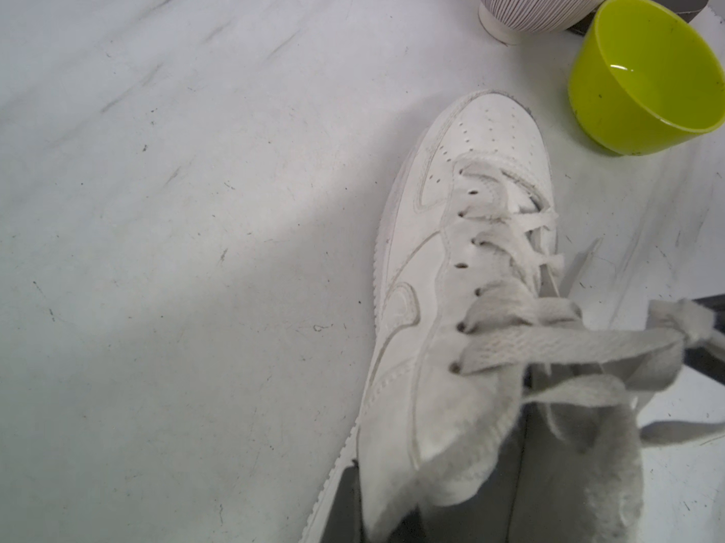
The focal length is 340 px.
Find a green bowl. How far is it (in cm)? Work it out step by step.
Location: (618, 124)
Edges: (621, 155), (682, 19)
Apparent size = sqrt((682 - 621)^2 + (155 - 19)^2) = 149 px
True size: about 11.1 cm
Distance = focal length * true size / apparent size = 340 * 11.1 / 149 = 25.3 cm
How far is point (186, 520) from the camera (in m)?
0.143
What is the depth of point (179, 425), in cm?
15.2
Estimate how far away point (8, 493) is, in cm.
13.3
